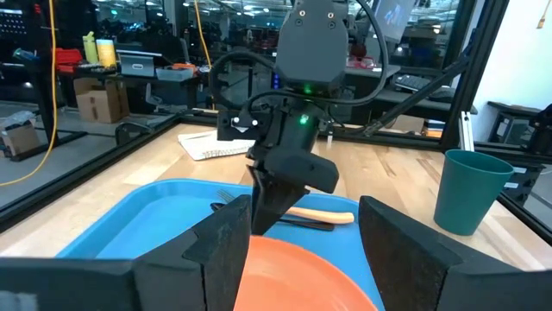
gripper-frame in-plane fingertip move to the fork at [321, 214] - right 2.0 in, down 6.3 in
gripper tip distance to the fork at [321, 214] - 12.1 in
